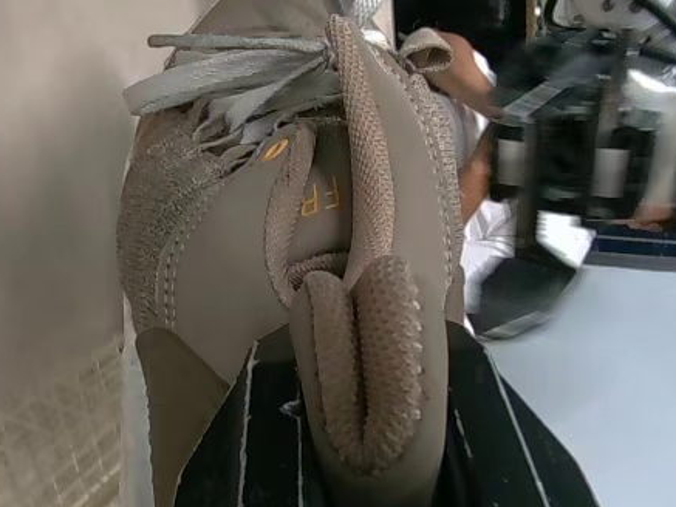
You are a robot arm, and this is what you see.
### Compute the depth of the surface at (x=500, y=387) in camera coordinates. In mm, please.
68

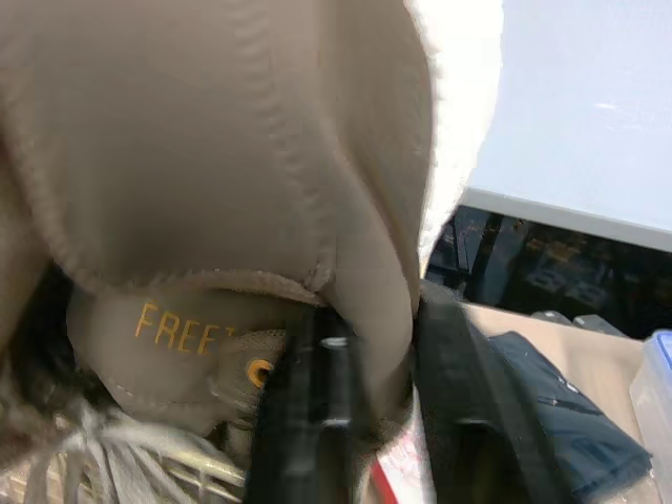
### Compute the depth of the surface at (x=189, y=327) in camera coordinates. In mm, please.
89

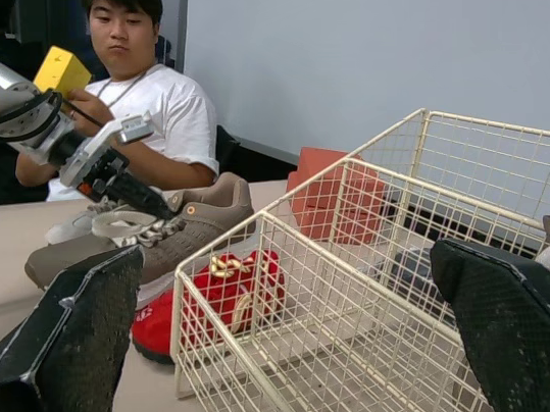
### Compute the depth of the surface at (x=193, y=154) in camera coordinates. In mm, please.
901

